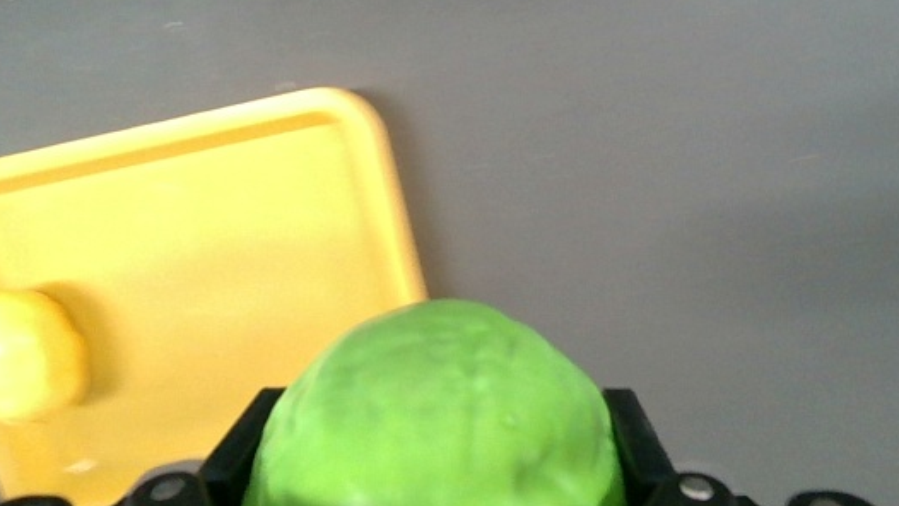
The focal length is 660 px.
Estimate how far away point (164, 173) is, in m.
0.440
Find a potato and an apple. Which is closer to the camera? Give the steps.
Potato: at (19, 354), depth ≈ 41.8 cm
Apple: at (434, 458), depth ≈ 11.3 cm
Depths: 11.3 < 41.8
Closer: apple
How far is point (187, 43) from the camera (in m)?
0.424
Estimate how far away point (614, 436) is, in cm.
13.7
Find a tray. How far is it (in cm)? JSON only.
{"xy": [183, 238], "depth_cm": 44.8}
